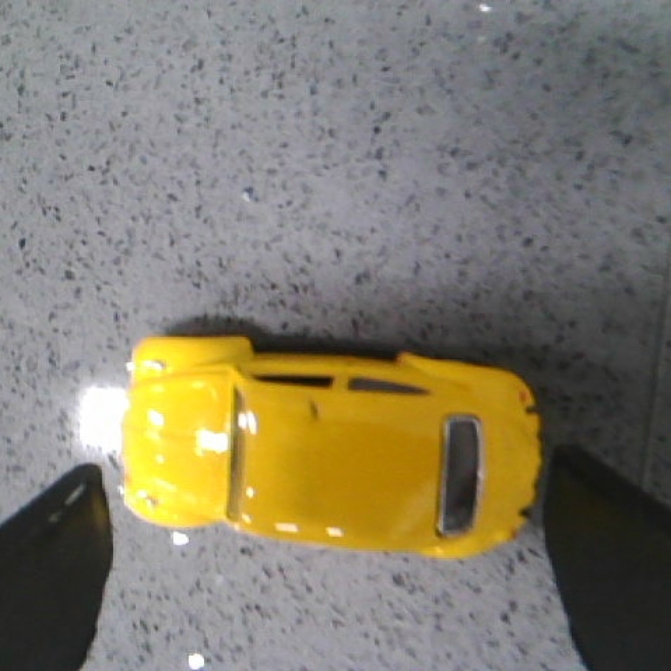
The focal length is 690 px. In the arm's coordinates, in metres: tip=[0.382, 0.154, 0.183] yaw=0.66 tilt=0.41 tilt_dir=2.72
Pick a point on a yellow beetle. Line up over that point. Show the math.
Yellow beetle: pixel (407, 453)
Going straight down, the gripper lands at: (367, 467)
Gap right in the image ≈ 0.008 m
Gap up in the image ≈ 0.002 m
Image right, in the arm's axes = (cos(yaw), sin(yaw)) = (cos(0.66), sin(0.66)) = (0.790, 0.613)
Image up, in the arm's axes = (-sin(yaw), cos(yaw)) = (-0.613, 0.790)
Move = gap right · image right + gap up · image up = 0.008 · (0.790, 0.613) + 0.002 · (-0.613, 0.790) = (0.005, 0.006) m
New position = tip + move = (0.382, 0.154) + (0.005, 0.006) = (0.387, 0.160) m
Distance to move = √(0.005² + 0.006²) = 0.008 m
Already lined up (within 0.02 m)? 0.008 < 0.02, so yes
